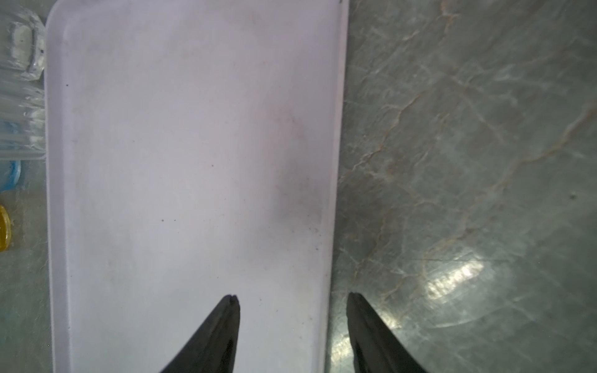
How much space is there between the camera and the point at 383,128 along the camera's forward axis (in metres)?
0.11

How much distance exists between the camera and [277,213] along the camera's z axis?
0.13m

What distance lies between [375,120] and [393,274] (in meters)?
0.08

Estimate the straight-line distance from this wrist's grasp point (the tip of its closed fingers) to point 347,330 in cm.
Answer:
4.9

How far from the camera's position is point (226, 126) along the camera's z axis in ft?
0.46

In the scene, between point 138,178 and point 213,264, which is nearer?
point 213,264

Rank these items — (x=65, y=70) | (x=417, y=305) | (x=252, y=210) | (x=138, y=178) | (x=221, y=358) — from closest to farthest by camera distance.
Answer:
(x=221, y=358) → (x=417, y=305) → (x=252, y=210) → (x=138, y=178) → (x=65, y=70)

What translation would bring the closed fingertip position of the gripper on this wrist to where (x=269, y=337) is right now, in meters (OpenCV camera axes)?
(-0.013, 0.041, 0.039)

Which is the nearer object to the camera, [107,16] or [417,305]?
[417,305]

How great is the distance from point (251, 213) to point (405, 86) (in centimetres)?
10.8

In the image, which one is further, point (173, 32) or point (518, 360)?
point (173, 32)

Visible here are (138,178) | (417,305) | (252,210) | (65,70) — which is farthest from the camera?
(65,70)

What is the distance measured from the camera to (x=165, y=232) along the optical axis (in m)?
0.16

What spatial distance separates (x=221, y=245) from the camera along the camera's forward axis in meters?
0.14

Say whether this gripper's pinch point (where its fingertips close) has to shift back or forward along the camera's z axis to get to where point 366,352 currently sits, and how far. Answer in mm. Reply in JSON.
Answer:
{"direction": "back", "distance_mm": 20}

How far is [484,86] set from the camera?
0.305 ft

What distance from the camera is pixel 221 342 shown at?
0.239 feet

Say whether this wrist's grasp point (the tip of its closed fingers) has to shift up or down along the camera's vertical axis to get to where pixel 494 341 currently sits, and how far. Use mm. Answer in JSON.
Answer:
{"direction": "down", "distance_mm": 17}

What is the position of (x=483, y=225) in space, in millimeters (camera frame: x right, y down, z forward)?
(88, 17, 96)

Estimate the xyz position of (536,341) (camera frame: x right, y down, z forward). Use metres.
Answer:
(0.107, 0.064, 0.091)

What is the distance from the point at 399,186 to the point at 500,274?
0.06m

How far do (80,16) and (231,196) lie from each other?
216mm

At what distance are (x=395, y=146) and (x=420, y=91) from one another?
0.03m

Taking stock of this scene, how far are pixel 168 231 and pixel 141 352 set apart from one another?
0.11 meters

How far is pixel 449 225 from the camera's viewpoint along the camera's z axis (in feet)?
0.33

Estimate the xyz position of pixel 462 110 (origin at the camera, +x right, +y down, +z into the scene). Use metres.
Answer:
(0.079, -0.032, 0.096)

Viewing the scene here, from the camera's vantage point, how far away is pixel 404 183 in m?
0.11
